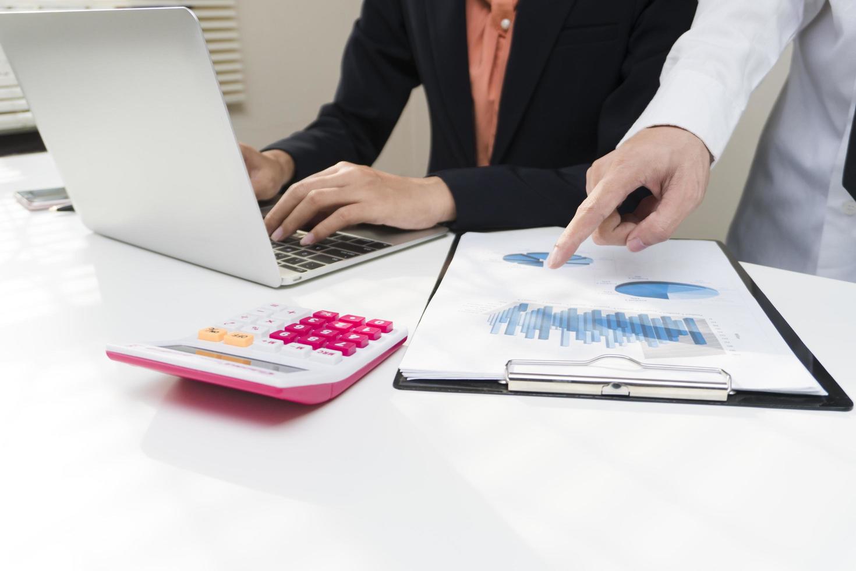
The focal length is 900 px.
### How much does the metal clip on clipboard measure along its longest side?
12.1 centimeters

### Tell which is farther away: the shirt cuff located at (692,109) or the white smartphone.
the white smartphone

